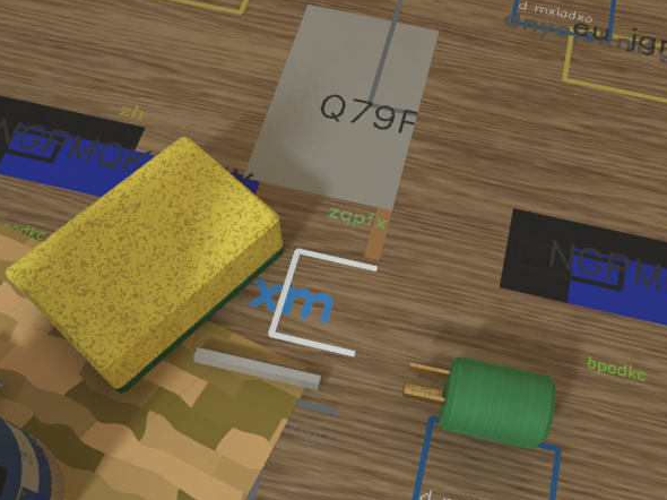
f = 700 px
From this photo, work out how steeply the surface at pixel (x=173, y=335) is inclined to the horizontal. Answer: ~89°
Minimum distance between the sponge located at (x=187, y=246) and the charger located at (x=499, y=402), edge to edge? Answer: ~8.9 cm
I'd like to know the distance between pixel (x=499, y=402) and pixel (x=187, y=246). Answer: ~15.4 cm
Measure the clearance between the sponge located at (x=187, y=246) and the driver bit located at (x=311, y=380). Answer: ~0.8 cm
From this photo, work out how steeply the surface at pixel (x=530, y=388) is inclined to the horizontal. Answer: ~7°
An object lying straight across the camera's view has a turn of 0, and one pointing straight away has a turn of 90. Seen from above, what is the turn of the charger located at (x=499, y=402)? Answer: ~13°
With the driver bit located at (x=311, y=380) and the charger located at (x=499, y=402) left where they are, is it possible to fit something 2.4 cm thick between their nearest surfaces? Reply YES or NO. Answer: YES
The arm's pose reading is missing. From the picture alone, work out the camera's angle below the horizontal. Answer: ~61°
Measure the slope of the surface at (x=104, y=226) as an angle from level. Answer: ~0°
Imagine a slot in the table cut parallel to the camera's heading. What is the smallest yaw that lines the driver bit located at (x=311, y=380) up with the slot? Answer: ~75°
